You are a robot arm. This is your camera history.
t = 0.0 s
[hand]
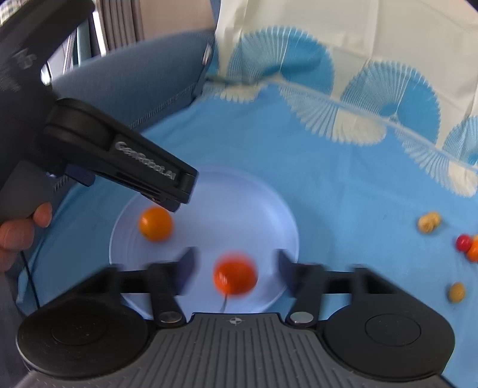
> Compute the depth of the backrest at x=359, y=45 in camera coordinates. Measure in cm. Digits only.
34.6
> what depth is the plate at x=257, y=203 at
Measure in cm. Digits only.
25.6
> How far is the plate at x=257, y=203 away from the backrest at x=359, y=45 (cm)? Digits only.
42.9
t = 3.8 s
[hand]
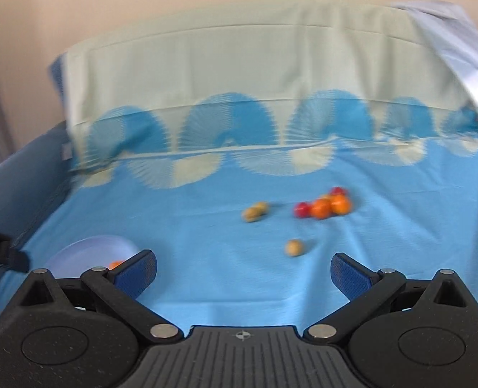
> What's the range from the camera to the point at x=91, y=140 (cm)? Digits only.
66.2
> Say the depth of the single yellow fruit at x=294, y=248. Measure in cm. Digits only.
38.8
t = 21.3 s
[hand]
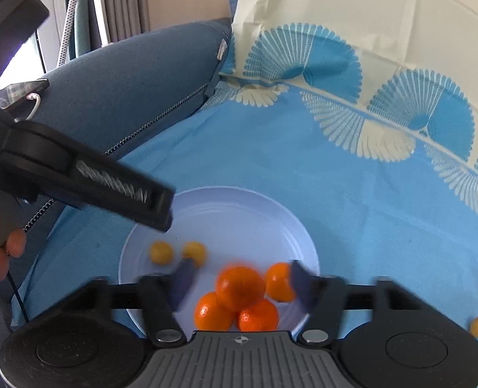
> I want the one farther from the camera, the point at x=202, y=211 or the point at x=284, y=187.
point at x=284, y=187
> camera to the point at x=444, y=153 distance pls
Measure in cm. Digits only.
39.2
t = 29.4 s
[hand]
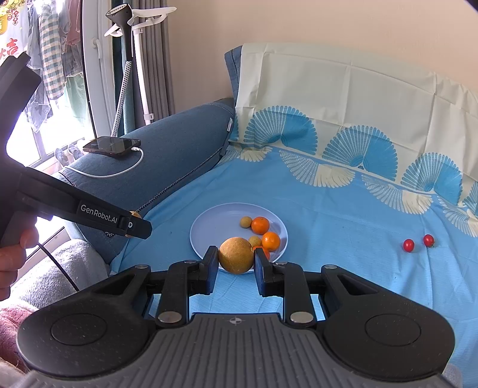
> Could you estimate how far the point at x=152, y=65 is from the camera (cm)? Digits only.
86.2
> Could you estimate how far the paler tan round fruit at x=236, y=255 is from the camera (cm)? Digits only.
12.5
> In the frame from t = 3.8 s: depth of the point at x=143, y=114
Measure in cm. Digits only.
66.8
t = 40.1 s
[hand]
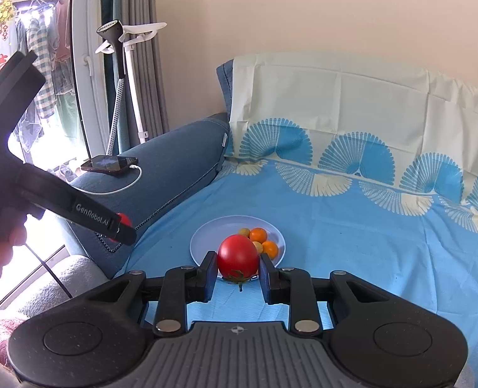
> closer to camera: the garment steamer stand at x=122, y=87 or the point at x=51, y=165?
garment steamer stand at x=122, y=87
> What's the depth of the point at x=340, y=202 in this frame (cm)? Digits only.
60.9
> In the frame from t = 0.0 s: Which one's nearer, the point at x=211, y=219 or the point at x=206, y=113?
point at x=211, y=219
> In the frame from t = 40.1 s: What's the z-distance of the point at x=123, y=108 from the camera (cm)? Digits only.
88.3
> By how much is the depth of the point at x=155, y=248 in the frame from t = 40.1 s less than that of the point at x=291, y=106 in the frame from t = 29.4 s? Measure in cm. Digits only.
19.3
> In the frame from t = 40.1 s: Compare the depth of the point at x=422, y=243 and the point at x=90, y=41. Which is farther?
point at x=90, y=41
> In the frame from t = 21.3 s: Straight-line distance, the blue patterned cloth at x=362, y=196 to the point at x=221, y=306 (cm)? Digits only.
24.5
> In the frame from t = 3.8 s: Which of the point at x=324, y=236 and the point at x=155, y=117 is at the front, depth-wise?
point at x=324, y=236
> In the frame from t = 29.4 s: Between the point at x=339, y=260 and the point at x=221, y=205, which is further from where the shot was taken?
point at x=221, y=205
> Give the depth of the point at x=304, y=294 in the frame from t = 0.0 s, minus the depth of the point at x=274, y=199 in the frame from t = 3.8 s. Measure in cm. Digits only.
-45.6
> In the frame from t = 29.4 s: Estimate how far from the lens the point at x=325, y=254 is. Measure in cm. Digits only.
41.3
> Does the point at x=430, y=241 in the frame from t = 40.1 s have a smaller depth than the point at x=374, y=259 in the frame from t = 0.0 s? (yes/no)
no
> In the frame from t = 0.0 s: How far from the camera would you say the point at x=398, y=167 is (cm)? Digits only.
32.2
